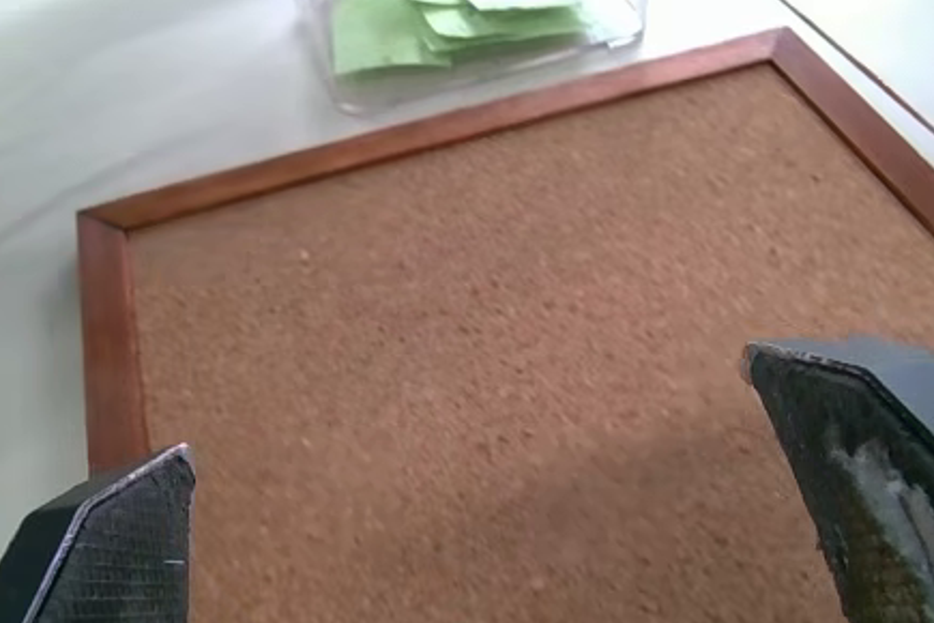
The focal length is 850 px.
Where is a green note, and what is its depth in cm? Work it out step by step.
Pixel: (374, 26)
Edges: (332, 33), (424, 24)
Apparent size = sqrt((424 - 332)**2 + (33 - 24)**2) = 92 px
True size ~ 4.1 cm
Depth = focal length * true size / apparent size = 850 * 4.1 / 92 = 37.9 cm
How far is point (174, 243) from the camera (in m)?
0.313
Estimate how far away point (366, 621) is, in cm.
21.5
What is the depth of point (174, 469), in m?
0.101
